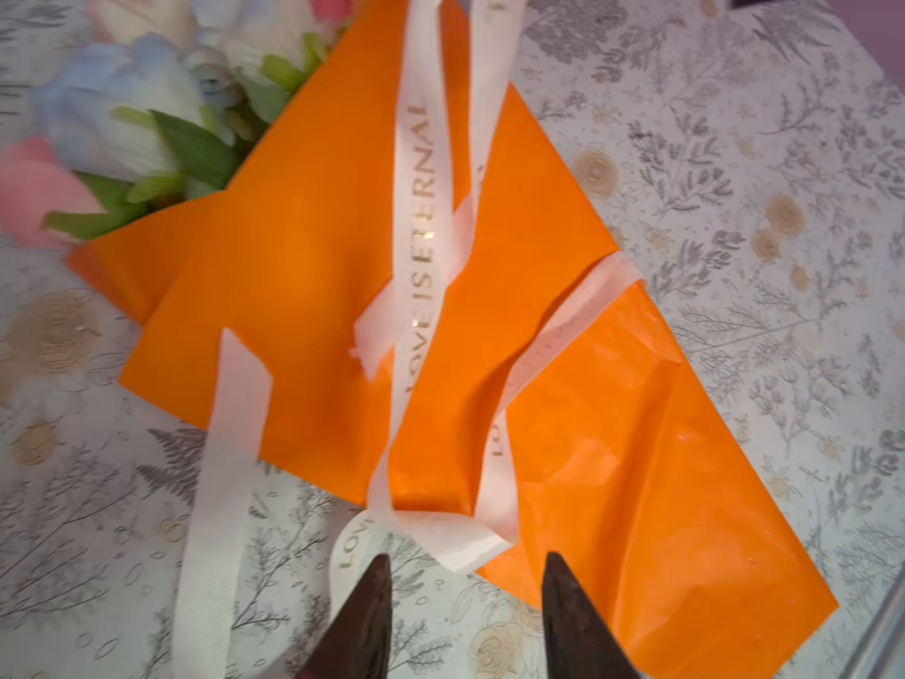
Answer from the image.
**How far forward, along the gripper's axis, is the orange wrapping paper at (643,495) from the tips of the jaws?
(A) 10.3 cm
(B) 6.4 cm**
(A)

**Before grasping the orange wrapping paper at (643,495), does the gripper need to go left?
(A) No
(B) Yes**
(A)

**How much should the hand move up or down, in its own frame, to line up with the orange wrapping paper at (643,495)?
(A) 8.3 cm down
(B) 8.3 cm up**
(A)

